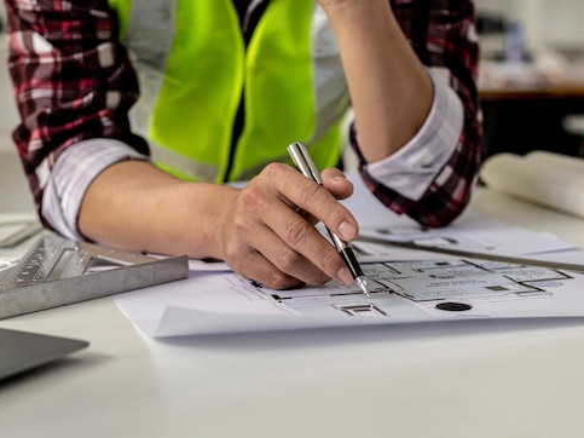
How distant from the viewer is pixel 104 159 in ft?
3.08

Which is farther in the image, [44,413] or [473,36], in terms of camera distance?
[473,36]

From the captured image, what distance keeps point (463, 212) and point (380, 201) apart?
0.36ft

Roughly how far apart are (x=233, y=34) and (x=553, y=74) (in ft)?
10.7

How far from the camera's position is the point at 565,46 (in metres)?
5.52

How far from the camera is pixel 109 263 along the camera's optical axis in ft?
2.48

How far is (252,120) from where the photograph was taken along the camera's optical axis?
121 centimetres

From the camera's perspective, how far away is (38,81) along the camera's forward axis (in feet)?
3.29

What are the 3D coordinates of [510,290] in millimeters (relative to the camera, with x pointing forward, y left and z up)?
(657, -159, -52)

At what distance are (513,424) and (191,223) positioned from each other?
426mm

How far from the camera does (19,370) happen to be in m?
0.49

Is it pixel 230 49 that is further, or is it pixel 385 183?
pixel 230 49

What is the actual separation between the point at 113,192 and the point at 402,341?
43cm

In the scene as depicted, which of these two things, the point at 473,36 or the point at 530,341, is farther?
the point at 473,36

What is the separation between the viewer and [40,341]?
517 mm

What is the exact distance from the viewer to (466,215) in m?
1.03

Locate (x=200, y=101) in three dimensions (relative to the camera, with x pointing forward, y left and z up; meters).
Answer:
(1.20, 0.12, 0.16)

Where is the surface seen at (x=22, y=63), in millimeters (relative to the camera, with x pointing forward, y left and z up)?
(1024, 301, 174)

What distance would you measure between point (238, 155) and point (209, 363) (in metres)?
0.74

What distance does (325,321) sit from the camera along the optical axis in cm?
56

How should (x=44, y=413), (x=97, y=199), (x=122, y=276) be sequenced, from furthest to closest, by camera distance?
(x=97, y=199) > (x=122, y=276) > (x=44, y=413)

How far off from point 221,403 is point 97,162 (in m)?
0.52

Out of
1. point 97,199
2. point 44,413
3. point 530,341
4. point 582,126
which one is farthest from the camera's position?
point 582,126
